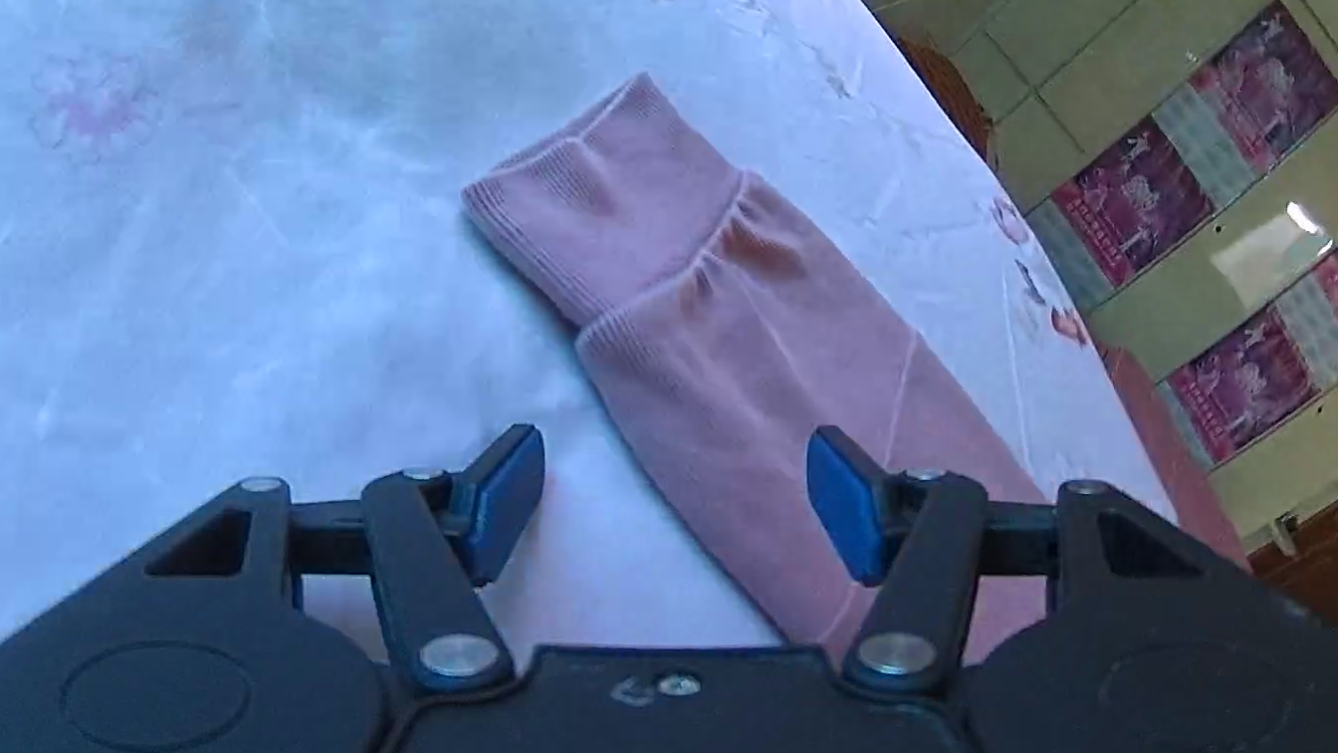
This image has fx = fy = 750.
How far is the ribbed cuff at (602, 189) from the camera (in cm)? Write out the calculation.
Actual size ≈ 5.3 cm
Edges: (563, 128), (660, 280)
Apparent size = √((660 − 563)² + (280 − 128)²) = 180 px
Depth = focal length × actual size ÷ apparent size = 750 × 5.3 ÷ 180 = 22.1 cm
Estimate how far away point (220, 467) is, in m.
0.108
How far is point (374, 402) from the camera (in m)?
0.137
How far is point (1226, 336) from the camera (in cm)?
191.1
